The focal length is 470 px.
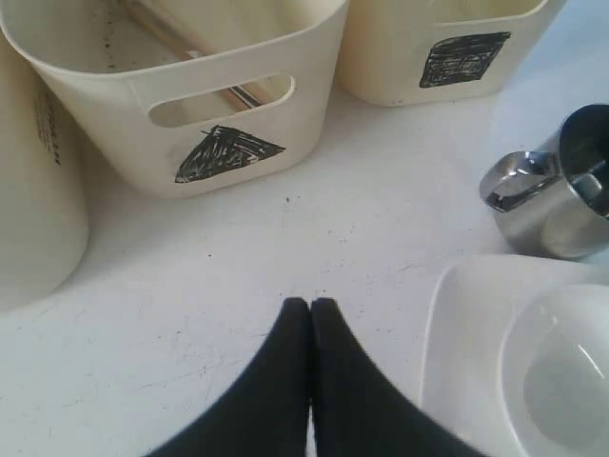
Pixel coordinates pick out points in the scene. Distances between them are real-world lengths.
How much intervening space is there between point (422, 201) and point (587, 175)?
10.6 centimetres

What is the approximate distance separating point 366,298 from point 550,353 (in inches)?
4.73

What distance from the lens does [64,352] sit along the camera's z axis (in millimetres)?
290

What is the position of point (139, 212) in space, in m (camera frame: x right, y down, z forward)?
(-0.116, 0.004, 0.334)

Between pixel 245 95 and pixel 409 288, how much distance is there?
7.66 inches

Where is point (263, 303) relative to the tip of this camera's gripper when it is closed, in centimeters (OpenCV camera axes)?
(-2.8, 3.1, 18.9)

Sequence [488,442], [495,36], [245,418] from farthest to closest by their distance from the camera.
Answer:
[495,36], [488,442], [245,418]

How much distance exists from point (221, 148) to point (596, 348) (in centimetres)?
27.2

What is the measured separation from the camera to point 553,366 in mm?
298

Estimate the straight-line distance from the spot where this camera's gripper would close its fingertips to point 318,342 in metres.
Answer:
0.028

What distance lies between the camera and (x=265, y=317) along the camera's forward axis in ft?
1.000

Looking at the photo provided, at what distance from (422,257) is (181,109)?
217 mm

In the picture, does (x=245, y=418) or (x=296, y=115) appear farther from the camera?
(x=296, y=115)

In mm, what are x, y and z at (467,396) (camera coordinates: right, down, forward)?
(100, 115, 288)

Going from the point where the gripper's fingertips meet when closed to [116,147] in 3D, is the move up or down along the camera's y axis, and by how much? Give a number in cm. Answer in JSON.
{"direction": "up", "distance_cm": 6.6}

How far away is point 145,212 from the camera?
334 mm

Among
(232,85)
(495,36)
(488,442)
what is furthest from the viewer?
(495,36)

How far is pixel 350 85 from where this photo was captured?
0.367 metres

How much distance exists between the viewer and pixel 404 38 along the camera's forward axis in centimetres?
30.4

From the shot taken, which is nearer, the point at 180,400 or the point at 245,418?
the point at 245,418

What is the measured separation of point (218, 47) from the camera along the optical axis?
1.313 feet

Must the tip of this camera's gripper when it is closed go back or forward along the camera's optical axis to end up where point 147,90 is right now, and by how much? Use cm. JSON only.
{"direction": "forward", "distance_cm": 9.8}

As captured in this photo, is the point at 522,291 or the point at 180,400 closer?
the point at 180,400

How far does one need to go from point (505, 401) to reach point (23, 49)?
31.9 centimetres

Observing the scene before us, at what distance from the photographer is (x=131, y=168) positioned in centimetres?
28.8

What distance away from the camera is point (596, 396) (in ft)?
0.953

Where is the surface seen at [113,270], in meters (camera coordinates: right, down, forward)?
(-0.126, 0.042, 0.315)
